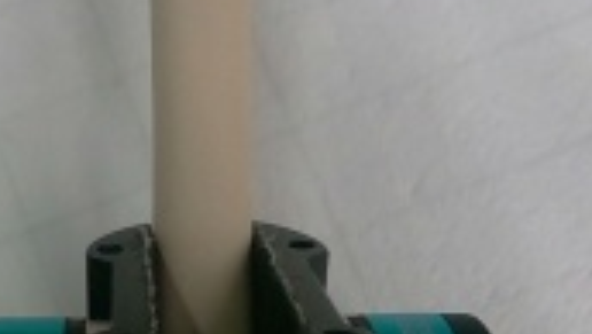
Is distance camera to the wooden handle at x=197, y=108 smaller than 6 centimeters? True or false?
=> False
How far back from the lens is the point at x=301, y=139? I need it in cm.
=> Around 13.1 centimeters.
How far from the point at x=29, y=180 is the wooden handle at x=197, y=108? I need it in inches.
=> roughly 1.6 inches
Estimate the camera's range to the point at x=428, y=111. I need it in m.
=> Roughly 0.136 meters from the viewpoint.
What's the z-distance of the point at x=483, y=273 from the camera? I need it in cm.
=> 13.1 centimeters from the camera.
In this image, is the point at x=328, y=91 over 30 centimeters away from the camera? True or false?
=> False
